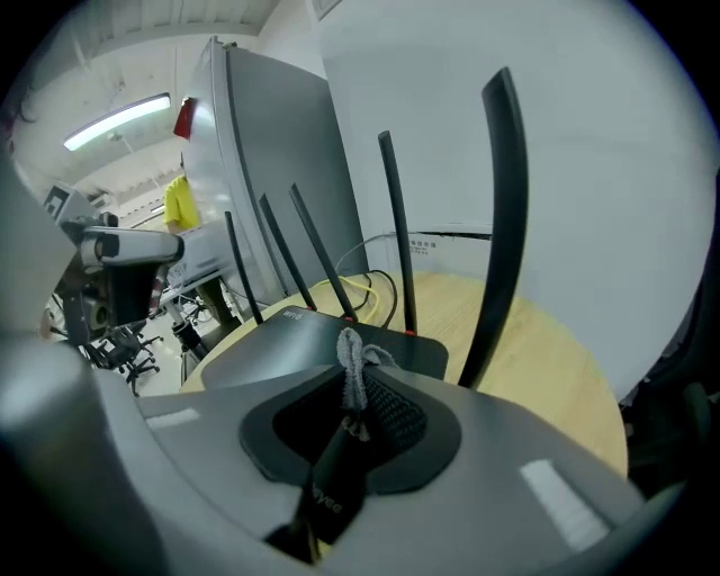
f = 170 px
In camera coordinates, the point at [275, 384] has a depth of 71 mm.
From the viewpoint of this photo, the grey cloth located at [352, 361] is 103 mm away.
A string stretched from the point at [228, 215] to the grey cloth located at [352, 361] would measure 249 mm.
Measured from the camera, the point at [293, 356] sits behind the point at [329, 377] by 78 mm.
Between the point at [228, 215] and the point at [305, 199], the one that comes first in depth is the point at [228, 215].
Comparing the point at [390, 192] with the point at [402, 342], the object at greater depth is the point at [402, 342].
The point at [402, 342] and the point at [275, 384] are 117 mm apart.
